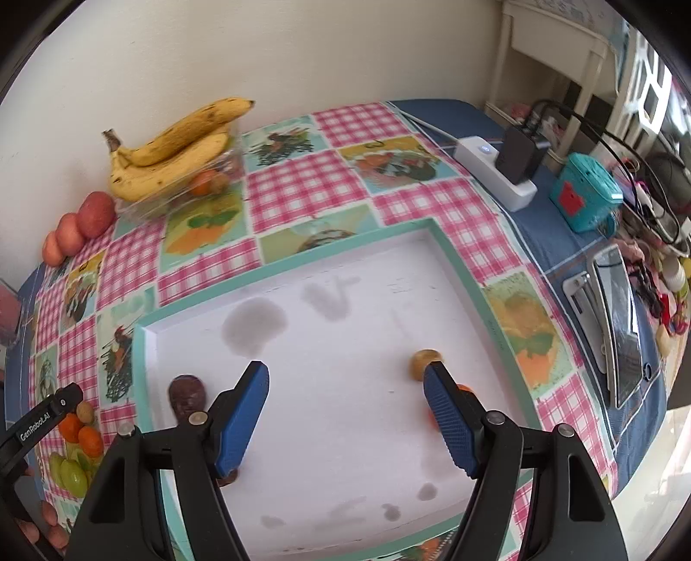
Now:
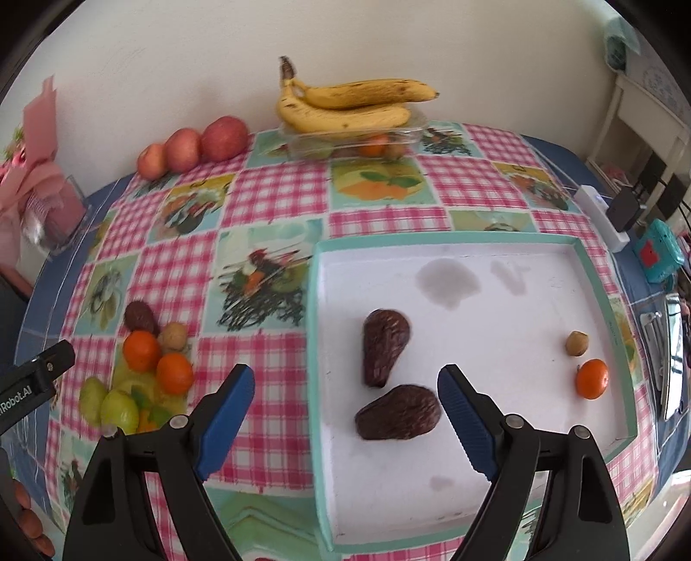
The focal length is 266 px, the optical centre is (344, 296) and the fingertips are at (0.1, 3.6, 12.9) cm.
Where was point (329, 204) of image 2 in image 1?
[158, 268]
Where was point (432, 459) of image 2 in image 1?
[255, 501]
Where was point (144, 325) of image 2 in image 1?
[67, 408]
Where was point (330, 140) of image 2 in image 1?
[161, 196]
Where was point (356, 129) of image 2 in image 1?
[170, 182]
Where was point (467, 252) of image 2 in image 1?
[275, 285]
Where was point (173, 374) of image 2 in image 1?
[88, 442]
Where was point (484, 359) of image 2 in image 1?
[291, 408]
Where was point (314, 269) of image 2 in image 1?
[136, 347]
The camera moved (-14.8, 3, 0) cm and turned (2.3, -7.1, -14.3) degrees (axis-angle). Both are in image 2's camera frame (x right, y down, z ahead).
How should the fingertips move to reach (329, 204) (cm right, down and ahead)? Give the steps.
In image 1: (158, 268)
Lens distortion: too large to triangulate
Estimated depth ≈ 27.0 cm
Right of the camera ≈ -1.6 cm
Down from the camera ≈ -9.8 cm
Offset = (right, down, depth) - fingertips = (-1.6, -9.8, 27.0) - (0.1, 3.6, 12.9) = (-1.7, -13.4, 14.1) cm
If I closed now, would that point be between the fingertips? no
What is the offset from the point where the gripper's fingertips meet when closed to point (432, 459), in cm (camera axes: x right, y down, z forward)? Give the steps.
In image 1: (255, 501)
Lens distortion: too large to triangulate
Estimated depth ≈ 15.4 cm
Right of the camera ≈ 6.2 cm
Down from the camera ≈ 11.5 cm
Offset = (right, down, depth) - fingertips = (6.2, 11.5, 15.4) - (0.1, 3.6, 12.9) = (6.1, 7.9, 2.5) cm
If I closed now, would that point be between the fingertips? no
